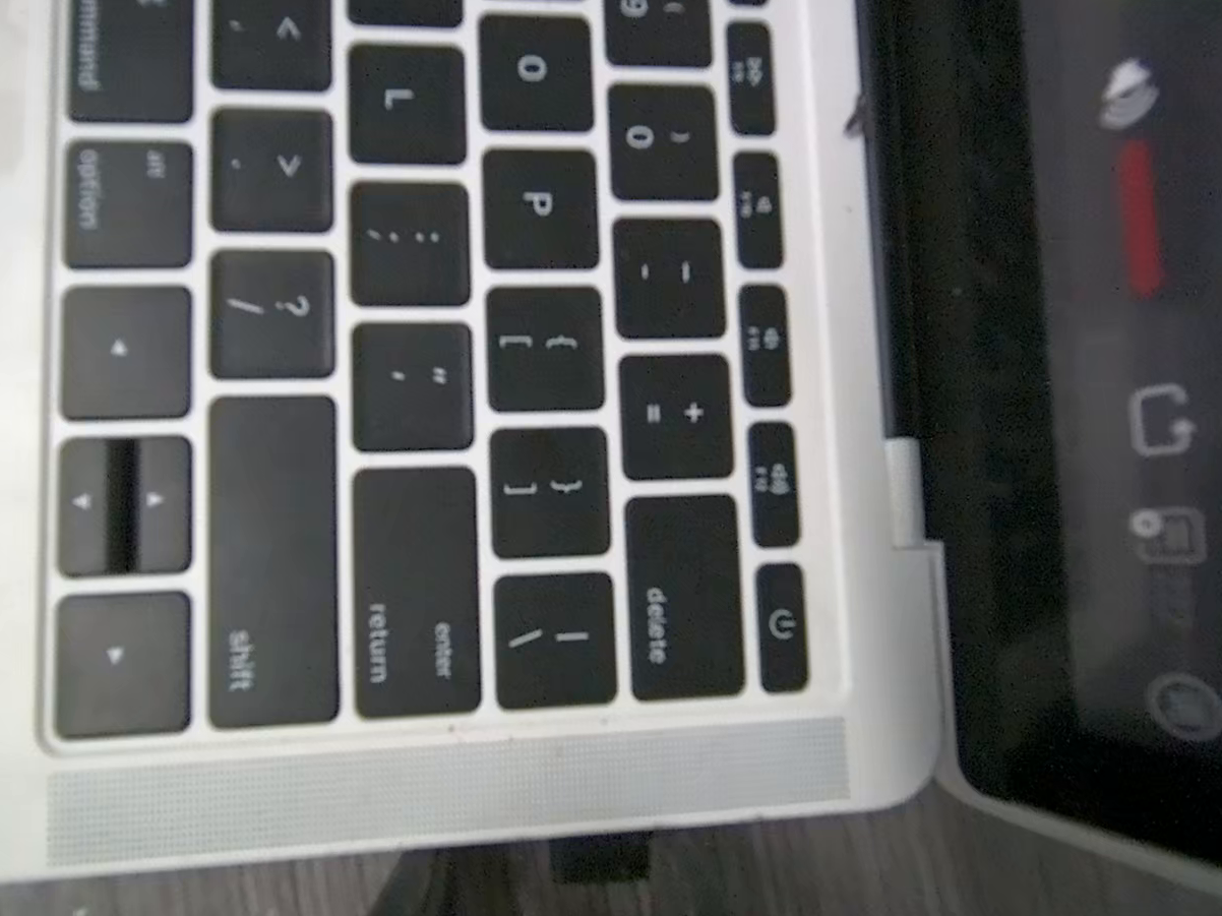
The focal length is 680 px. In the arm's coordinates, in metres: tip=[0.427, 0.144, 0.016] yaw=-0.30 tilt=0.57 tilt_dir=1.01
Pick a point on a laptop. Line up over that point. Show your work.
Laptop: at (370, 347)
Going straight down, the gripper lands at: (566, 866)
Error right in the picture ≈ -0.028 m
Error up in the picture ≈ 0.066 m
Picture right, in the arm's axes = (cos(yaw), sin(yaw)) = (cos(-0.30), sin(-0.30)) = (0.955, -0.296)
Picture up, in the arm's axes = (-sin(yaw), cos(yaw)) = (0.296, 0.955)
Move = error right × picture right + error up × picture up = -0.028 × (0.955, -0.296) + 0.066 × (0.296, 0.955) = (-0.007, 0.071) m
Goal = tip + move = (0.427, 0.144) + (-0.007, 0.071) = (0.420, 0.215) m
Distance to move = √((-0.007)² + 0.071²) = 0.071 m
Lined up to begin with (within 0.02 m)? 0.071 ≥ 0.02, so no
